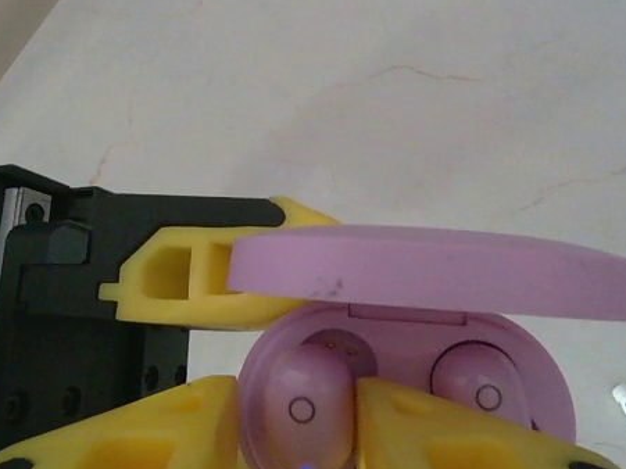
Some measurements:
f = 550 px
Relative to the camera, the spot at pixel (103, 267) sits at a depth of 0.11 m.
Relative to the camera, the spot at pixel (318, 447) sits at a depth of 0.09 m.
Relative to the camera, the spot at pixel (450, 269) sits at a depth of 0.07 m.
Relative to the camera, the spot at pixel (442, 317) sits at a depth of 0.09 m.
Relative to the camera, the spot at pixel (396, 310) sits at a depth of 0.09 m.
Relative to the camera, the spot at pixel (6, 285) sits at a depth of 0.11 m.
